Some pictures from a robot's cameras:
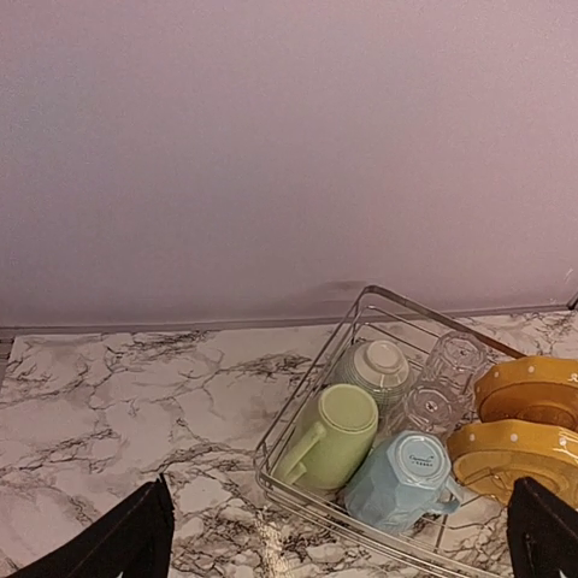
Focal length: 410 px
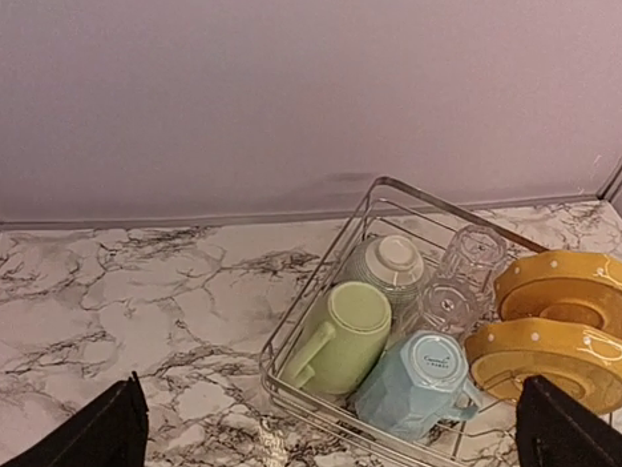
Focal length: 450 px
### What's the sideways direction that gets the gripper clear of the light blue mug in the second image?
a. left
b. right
a

